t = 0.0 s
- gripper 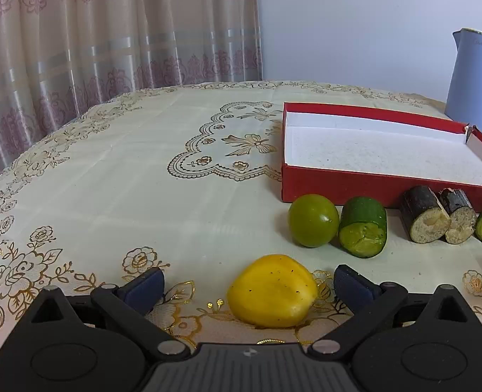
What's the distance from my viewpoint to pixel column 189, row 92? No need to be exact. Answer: About 0.58 m
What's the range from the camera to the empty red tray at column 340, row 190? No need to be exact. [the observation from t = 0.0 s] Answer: About 0.20 m
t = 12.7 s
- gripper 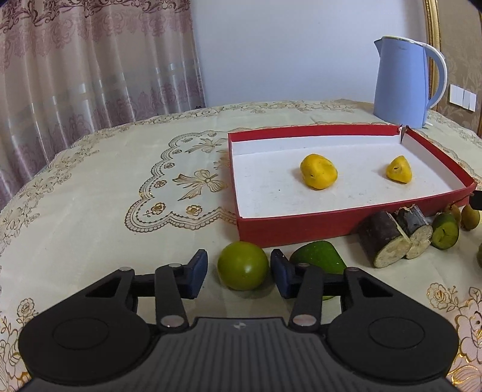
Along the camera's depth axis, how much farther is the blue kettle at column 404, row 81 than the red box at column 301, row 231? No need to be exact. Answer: About 0.20 m
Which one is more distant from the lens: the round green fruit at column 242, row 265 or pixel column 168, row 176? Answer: Pixel column 168, row 176
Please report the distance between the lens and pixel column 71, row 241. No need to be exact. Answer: About 0.20 m
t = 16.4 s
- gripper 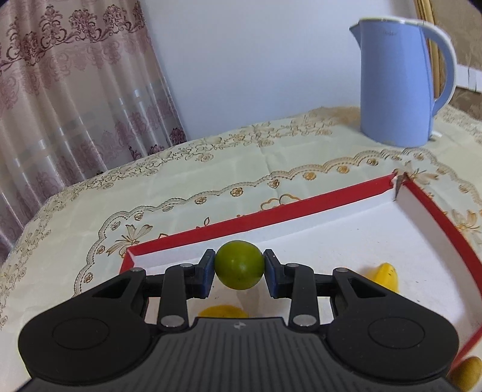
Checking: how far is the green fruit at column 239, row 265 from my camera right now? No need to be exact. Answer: About 0.13 m
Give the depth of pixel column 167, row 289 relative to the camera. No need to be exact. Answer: About 0.08 m
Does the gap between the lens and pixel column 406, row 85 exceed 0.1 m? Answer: Yes
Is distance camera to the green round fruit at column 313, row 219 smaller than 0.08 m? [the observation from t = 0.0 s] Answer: No
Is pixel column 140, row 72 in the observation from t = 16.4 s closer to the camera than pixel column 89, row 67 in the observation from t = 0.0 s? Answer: No
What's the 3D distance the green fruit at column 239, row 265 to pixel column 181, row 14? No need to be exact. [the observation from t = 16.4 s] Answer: About 1.20 m
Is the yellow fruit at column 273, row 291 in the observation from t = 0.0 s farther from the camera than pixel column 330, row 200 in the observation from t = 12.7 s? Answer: No
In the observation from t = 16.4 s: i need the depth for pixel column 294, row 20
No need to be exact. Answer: About 0.73 m
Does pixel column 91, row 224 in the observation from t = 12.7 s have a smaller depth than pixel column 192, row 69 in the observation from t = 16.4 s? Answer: Yes
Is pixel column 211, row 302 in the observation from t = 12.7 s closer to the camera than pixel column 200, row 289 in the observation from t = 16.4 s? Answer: No
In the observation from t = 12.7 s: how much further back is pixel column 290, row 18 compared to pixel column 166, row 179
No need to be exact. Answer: About 0.57 m
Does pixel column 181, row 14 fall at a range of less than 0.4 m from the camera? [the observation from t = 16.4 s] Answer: No
